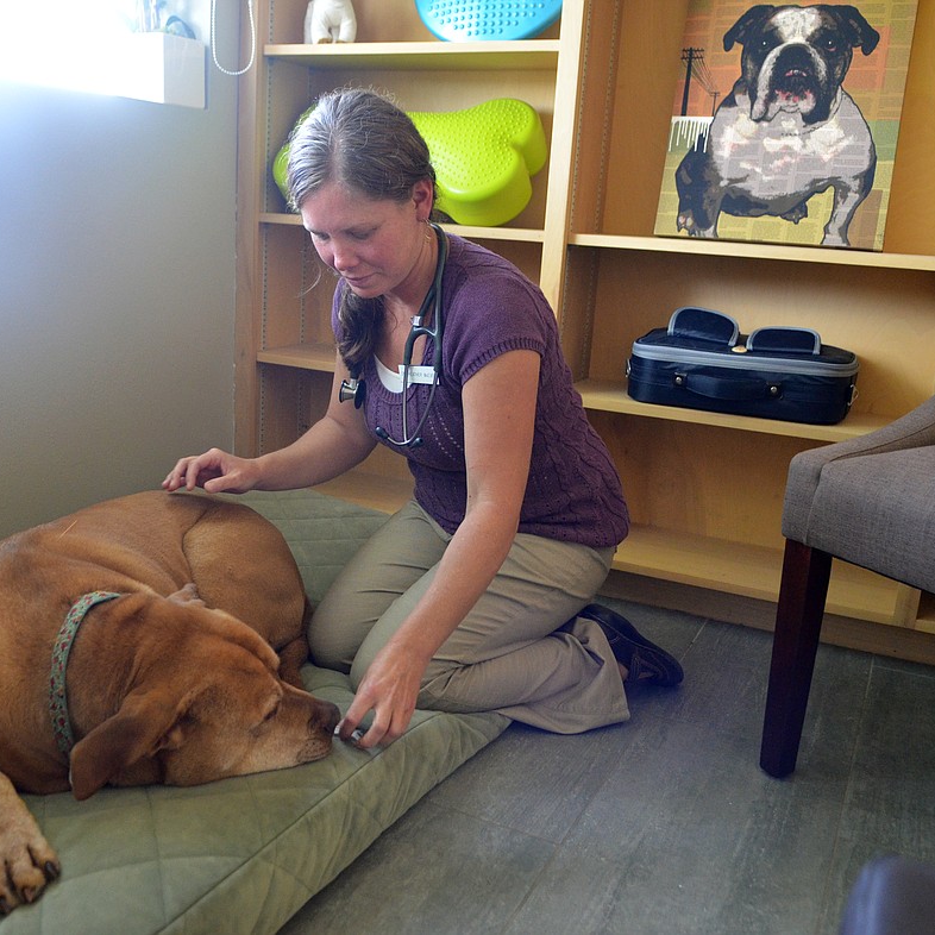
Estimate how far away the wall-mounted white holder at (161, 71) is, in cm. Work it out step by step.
Opposite edges: (117, 70), (207, 70)
Real size ≈ 22.6 cm
Size in pixels = 207 − 117 = 90 px
Focal length ≈ 1010 px
Distance from the camera = focal length × real size / size in pixels = 1010 × 22.6 / 90 = 253.6 cm
